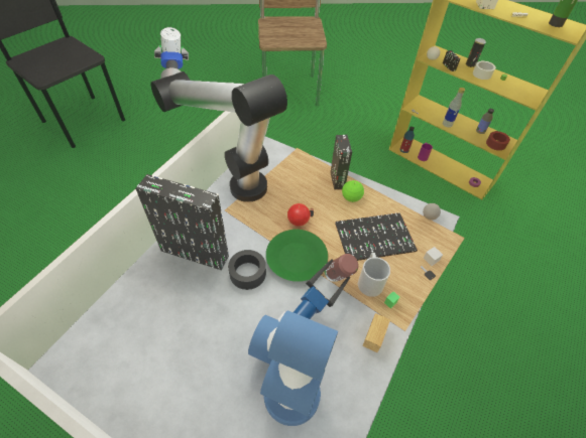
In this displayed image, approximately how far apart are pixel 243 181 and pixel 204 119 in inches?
63.94

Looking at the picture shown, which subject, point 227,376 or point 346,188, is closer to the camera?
point 227,376

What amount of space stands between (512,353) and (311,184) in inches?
48.94

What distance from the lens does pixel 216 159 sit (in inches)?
62.32

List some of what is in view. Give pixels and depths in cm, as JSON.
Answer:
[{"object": "box", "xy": [340, 161], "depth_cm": 132.7}, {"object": "book", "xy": [375, 236], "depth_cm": 130.2}, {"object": "jar", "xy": [342, 268], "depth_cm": 106.9}, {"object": "plate", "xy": [297, 255], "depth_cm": 125.2}]

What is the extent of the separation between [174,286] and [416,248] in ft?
2.492

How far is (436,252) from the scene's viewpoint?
123.9 centimetres

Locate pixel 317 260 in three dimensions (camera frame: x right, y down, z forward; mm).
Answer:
(75, 129, 1238)

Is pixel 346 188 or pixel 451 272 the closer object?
pixel 346 188

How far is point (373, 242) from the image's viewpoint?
4.222 feet

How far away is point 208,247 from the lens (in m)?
1.131

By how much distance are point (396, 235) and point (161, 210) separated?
2.424 ft

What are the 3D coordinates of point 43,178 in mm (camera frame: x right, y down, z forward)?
(-1517, -245, 2390)

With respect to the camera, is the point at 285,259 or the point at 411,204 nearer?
the point at 285,259

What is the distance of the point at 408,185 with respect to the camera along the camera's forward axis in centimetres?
245.3

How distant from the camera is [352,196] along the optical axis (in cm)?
135.7

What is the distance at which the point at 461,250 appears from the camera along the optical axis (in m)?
2.165

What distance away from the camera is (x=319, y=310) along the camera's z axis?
1.041 meters
